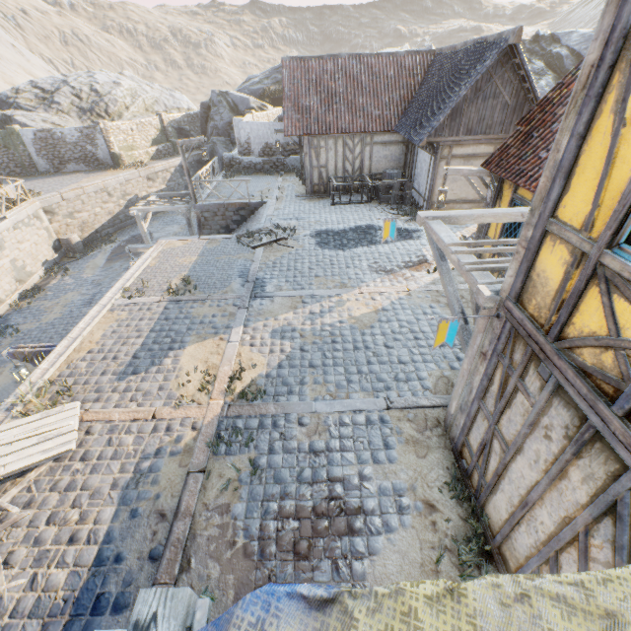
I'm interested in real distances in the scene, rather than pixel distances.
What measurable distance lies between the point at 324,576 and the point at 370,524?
0.89m

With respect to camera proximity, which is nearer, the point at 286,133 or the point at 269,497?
the point at 269,497

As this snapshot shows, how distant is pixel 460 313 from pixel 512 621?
419 cm

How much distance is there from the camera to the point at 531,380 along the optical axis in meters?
3.29

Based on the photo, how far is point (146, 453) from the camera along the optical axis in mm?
5539

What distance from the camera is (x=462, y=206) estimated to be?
1368 cm

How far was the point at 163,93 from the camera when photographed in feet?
118

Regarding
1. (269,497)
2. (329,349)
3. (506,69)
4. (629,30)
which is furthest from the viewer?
(506,69)

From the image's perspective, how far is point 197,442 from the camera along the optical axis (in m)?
5.60

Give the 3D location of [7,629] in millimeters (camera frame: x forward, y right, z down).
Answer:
(3787, -3698, 3769)

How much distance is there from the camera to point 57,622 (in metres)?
3.82

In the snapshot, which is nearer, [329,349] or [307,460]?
[307,460]

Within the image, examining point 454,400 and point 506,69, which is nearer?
point 454,400

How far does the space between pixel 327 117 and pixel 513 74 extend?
309 inches

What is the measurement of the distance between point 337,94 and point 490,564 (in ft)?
60.4

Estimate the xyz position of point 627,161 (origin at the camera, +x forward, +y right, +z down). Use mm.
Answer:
(2162, 2138, -1057)

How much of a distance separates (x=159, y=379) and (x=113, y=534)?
301 centimetres

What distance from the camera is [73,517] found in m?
4.75

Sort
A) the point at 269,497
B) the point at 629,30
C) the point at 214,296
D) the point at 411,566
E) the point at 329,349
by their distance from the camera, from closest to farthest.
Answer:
the point at 629,30
the point at 411,566
the point at 269,497
the point at 329,349
the point at 214,296

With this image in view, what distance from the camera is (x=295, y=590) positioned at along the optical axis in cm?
157

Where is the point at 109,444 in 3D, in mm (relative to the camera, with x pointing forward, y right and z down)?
(5707, -3718, 2327)

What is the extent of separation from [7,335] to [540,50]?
3947 cm

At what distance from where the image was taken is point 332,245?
1212cm
